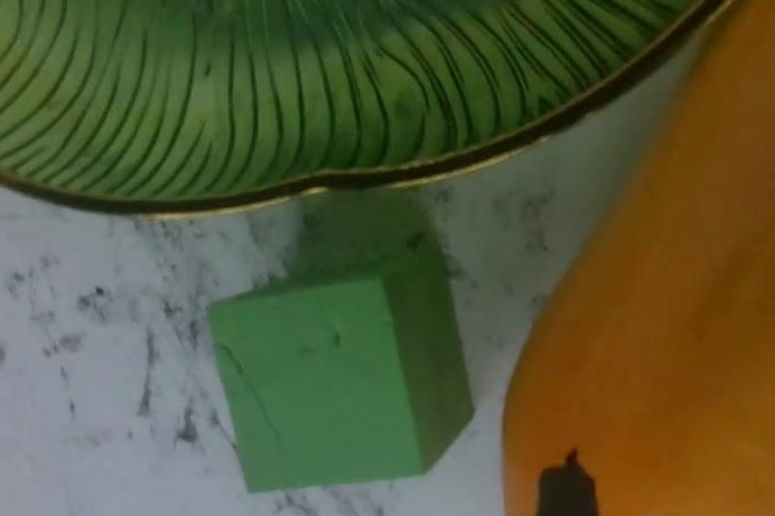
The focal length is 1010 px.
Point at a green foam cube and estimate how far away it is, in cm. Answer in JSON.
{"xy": [338, 347], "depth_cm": 17.2}
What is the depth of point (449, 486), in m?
0.208
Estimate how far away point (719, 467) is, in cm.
13.3
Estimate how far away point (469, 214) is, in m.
0.197
